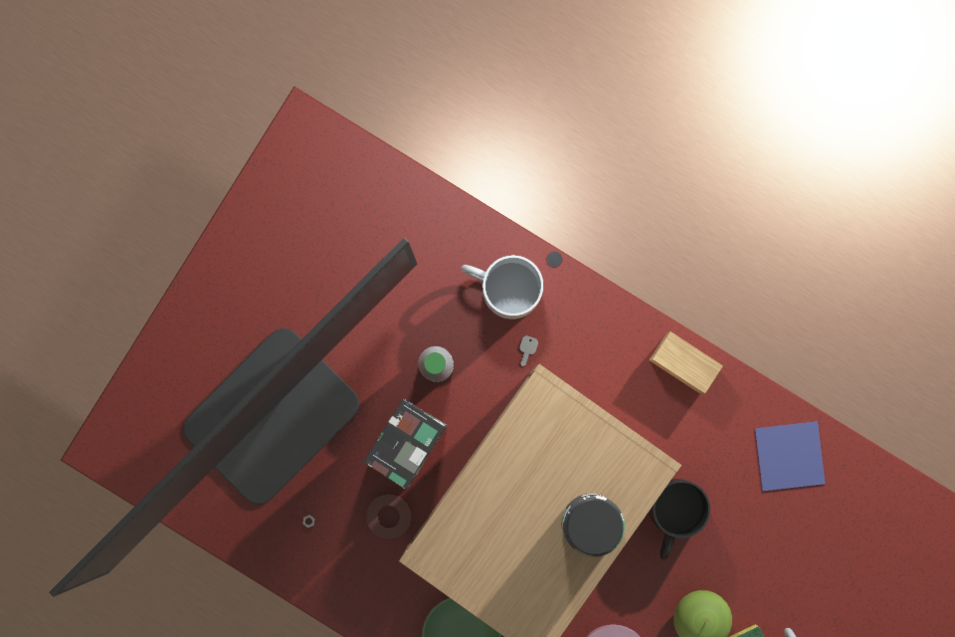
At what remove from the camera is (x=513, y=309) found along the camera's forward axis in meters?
3.05

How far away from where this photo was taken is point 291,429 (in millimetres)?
3033

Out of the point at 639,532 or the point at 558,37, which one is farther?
the point at 558,37

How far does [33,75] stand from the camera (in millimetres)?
3694

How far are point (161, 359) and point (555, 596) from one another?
71.6 cm

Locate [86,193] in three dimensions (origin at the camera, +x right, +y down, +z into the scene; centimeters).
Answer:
(-68.7, -21.9, 368.5)

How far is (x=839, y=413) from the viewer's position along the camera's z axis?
144.35 inches

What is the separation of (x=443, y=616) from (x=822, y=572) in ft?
1.81

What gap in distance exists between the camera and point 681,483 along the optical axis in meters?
3.04

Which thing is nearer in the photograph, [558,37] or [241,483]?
[241,483]

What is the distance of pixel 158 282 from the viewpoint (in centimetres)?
367.8

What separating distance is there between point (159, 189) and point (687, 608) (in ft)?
4.22

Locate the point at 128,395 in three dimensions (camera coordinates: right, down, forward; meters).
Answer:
(-0.505, 0.112, 3.045)

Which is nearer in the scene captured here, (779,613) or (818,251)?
(779,613)

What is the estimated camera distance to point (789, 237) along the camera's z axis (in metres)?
3.68

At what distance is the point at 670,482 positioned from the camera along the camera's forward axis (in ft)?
9.70

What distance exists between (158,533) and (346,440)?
743 millimetres
